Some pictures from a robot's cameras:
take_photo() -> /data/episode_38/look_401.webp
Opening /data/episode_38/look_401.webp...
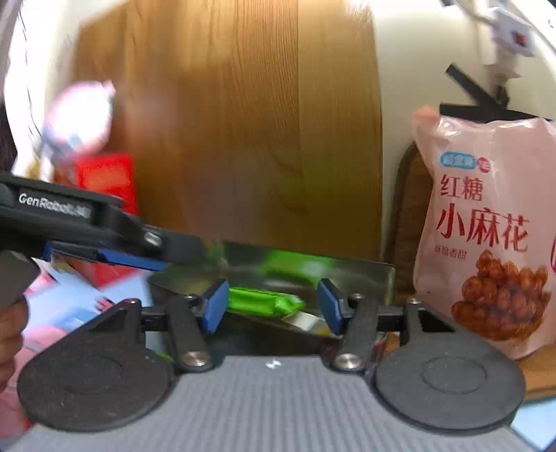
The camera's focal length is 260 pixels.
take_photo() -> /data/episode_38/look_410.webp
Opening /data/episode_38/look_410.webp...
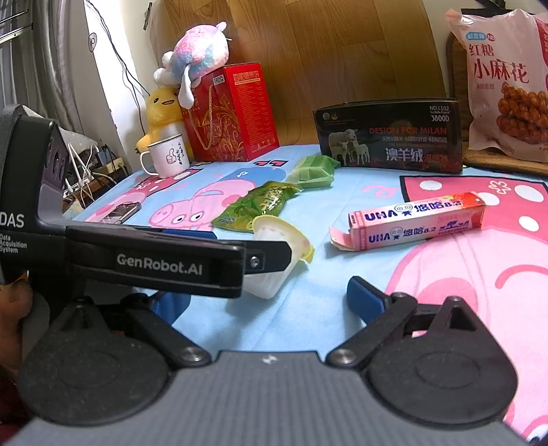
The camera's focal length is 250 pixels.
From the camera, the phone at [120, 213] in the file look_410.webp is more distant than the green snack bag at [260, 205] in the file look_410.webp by 12.6 centimeters.
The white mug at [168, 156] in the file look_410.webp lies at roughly 52.5 centimeters from the camera.
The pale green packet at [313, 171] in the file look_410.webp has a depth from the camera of 29.5 centimeters.
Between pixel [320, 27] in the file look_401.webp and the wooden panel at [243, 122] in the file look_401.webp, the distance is 14.6 centimeters.
